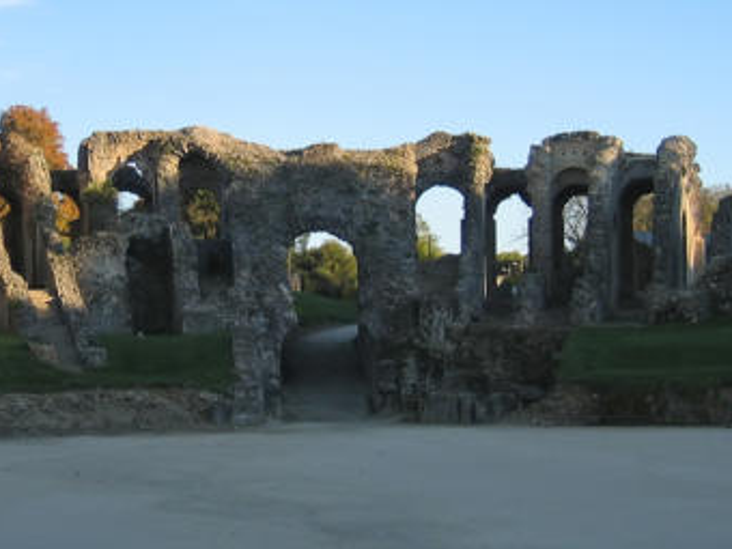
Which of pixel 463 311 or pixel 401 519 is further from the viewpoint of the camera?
pixel 463 311

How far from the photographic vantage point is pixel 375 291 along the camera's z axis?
36588mm

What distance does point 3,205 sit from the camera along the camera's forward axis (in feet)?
156

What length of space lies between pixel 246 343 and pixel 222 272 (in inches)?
461

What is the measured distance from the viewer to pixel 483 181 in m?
42.3

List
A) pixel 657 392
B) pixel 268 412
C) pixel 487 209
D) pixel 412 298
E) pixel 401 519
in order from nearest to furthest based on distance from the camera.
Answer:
1. pixel 401 519
2. pixel 657 392
3. pixel 268 412
4. pixel 412 298
5. pixel 487 209

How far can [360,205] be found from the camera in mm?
38286

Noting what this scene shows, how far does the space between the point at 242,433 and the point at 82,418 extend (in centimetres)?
340

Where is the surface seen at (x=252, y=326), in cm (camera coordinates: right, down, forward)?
(-272, 124, 3205)

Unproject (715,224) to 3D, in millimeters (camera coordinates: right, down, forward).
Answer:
(12369, -1745, 46388)

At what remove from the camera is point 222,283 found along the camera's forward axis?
41577mm

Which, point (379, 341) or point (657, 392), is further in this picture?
point (379, 341)

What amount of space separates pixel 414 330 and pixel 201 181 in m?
15.5

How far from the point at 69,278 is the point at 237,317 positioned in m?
4.82

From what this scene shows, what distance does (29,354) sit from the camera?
29.5 meters

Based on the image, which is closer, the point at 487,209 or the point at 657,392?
the point at 657,392

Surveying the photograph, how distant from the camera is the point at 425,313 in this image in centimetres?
3375

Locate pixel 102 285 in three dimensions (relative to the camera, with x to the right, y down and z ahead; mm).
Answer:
(-7351, 293, 37193)

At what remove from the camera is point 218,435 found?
25.3m

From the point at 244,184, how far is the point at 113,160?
594 centimetres

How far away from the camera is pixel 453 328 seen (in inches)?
1227

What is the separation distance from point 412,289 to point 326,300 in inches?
692

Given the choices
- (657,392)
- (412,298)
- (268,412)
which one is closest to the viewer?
(657,392)
